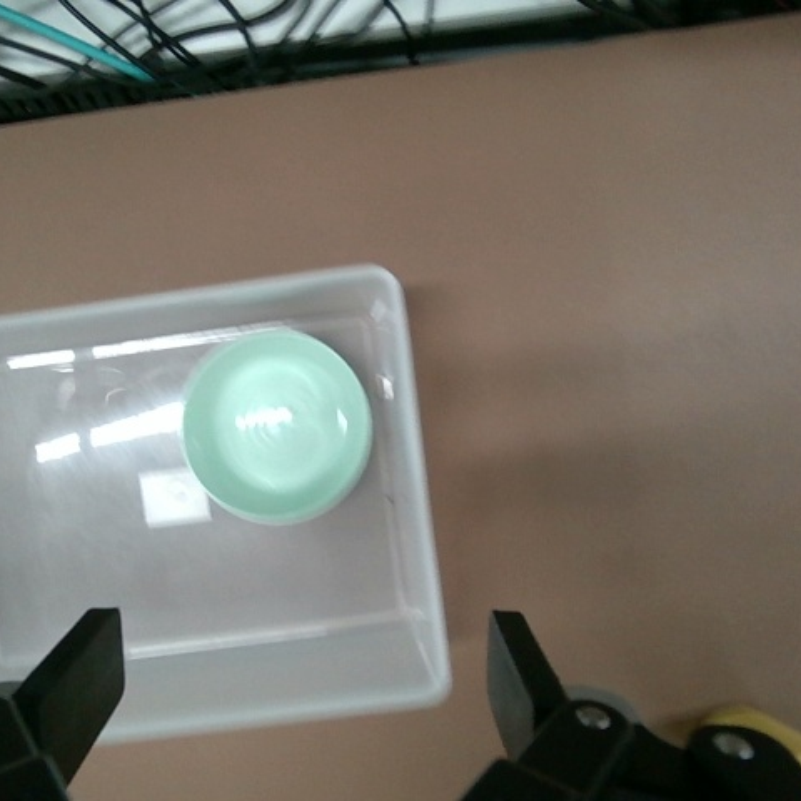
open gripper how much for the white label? 4.5 cm
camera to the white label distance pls 44.4 cm
